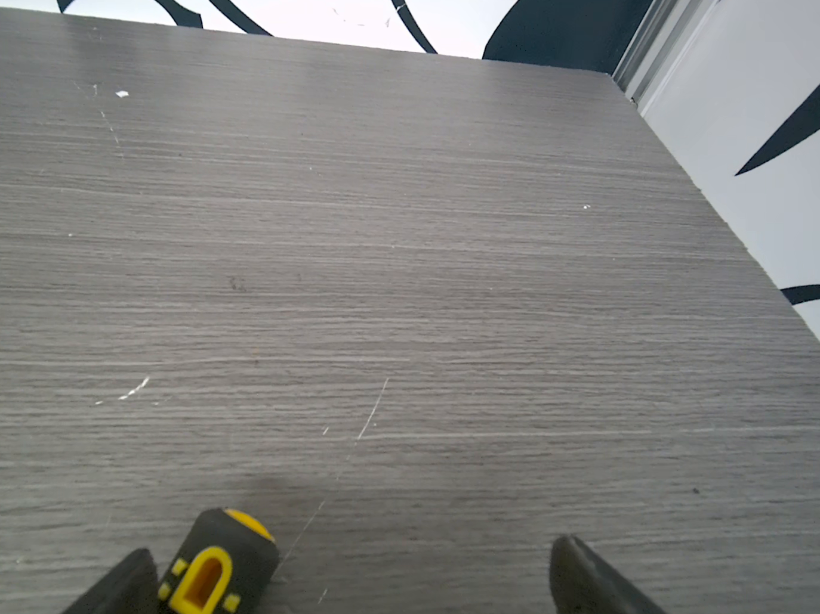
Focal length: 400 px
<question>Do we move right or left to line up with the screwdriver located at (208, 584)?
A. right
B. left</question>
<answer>B</answer>
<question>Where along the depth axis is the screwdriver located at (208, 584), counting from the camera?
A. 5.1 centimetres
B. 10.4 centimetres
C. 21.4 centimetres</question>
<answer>B</answer>
